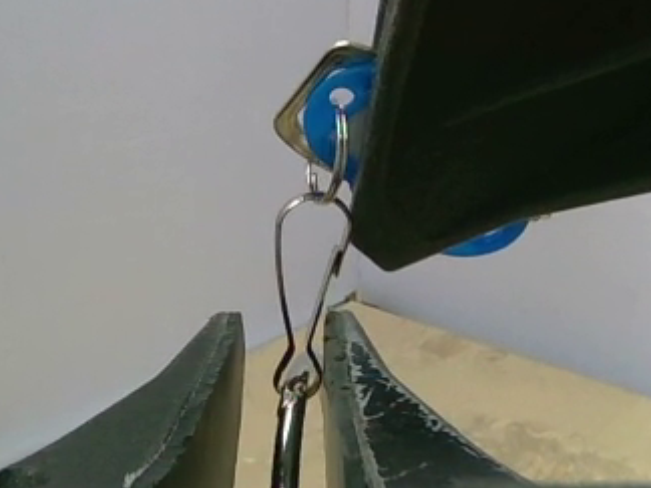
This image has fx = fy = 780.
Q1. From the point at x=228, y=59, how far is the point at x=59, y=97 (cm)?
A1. about 18cm

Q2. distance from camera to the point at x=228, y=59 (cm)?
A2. about 77cm

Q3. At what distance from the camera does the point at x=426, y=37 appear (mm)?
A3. about 105mm

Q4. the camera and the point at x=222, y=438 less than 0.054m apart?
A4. no

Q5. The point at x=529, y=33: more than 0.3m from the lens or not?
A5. no

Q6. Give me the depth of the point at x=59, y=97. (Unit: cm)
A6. about 65cm

